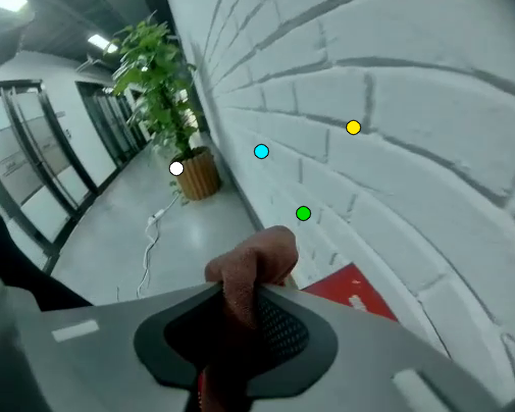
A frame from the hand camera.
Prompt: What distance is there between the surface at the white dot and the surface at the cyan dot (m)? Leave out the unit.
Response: 0.982

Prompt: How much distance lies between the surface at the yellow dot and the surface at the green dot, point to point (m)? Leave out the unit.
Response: 0.203

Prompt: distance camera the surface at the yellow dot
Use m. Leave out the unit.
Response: 0.132

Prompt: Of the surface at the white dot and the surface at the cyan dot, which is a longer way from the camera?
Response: surface at the white dot

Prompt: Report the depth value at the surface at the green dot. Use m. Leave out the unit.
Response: 0.312

